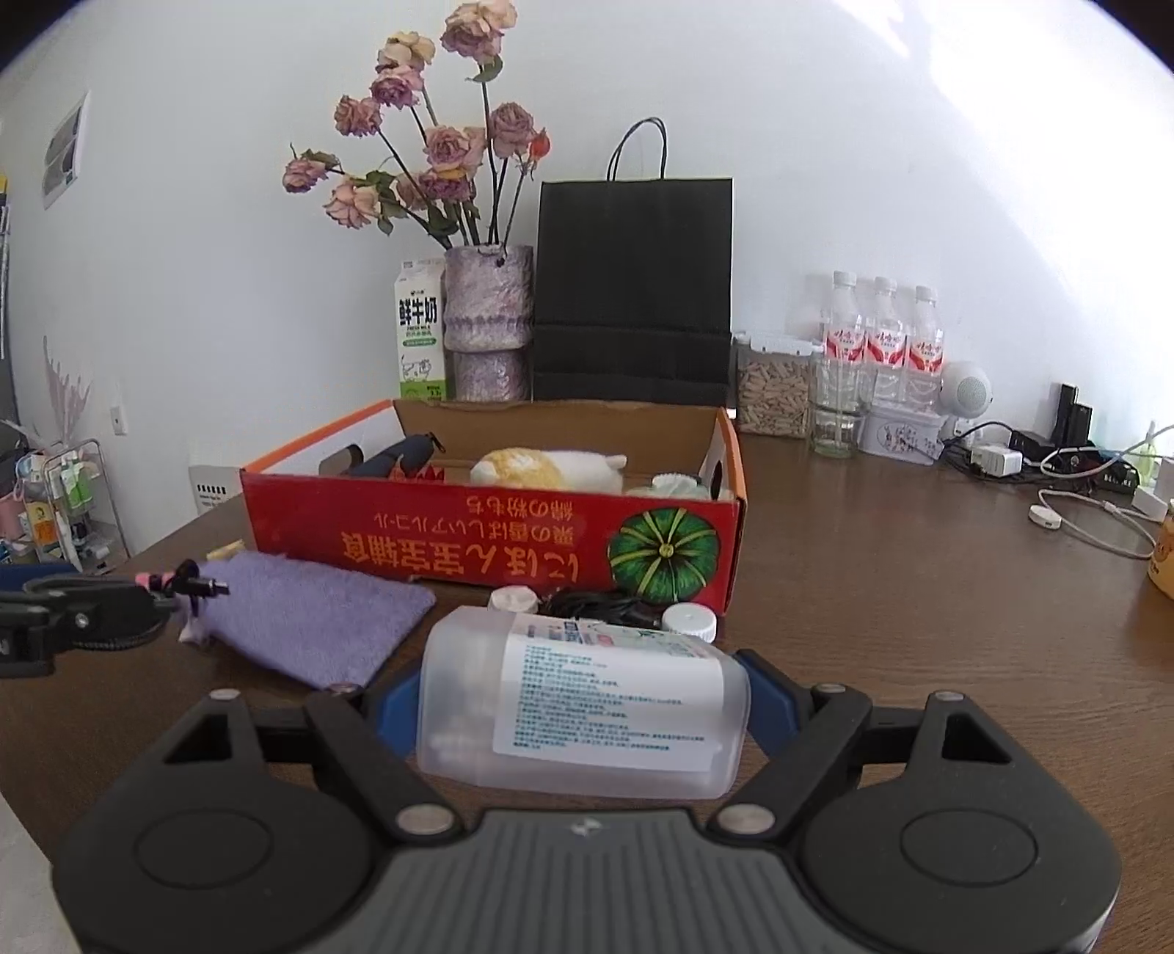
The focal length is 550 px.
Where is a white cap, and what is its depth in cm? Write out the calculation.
Pixel: (682, 617)
Edges: (664, 611), (717, 627)
Apparent span = √((717 - 664)² + (627 - 611)²) = 55 px
True span ≈ 3.0 cm
Distance = focal length × true span / apparent span = 550 × 3.0 / 55 = 30.0 cm
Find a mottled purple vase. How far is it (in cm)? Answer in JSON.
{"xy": [486, 279], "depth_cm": 65.6}
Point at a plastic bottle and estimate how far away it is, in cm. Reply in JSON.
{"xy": [923, 365], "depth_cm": 61.6}
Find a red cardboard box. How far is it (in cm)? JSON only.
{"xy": [434, 528], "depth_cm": 30.3}
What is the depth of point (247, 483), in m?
0.318
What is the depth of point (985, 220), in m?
0.537
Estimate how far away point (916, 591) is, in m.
0.320
